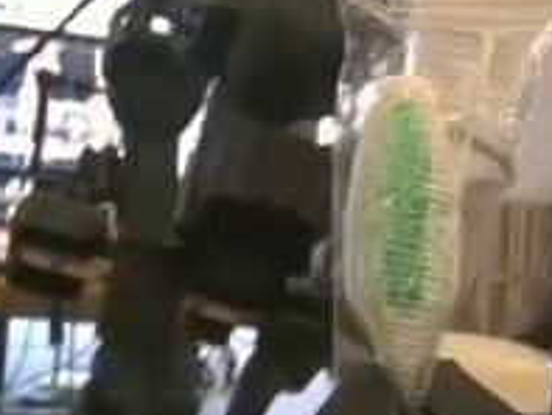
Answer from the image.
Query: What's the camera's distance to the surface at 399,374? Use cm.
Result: The camera is 9.8 cm from the surface at 399,374.
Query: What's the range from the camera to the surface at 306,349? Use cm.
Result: Approximately 37.9 cm.
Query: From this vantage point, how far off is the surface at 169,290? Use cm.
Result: About 38.7 cm from the camera.
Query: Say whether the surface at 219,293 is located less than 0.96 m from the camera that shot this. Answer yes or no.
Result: yes
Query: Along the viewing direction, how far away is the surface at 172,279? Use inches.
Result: 15.2 in, roughly.
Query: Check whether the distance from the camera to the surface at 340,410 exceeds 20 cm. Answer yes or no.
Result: no
